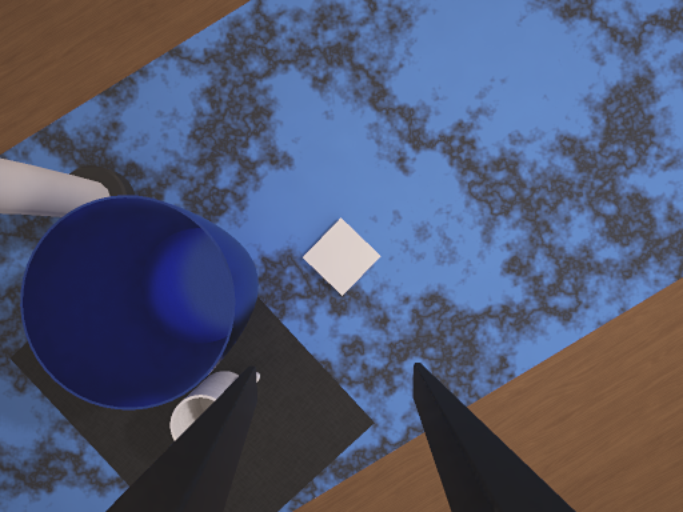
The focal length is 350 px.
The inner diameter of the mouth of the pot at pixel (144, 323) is 18.6 centimetres.
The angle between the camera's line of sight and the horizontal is 89 deg.
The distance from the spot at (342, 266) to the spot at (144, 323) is 26.4 centimetres.
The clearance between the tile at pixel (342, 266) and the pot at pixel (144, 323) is 6.3 centimetres.
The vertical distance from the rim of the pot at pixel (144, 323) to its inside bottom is 15.3 centimetres.
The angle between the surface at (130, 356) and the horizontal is 83 deg.
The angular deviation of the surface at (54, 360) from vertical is 1 deg.
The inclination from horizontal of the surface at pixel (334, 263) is 0 deg.
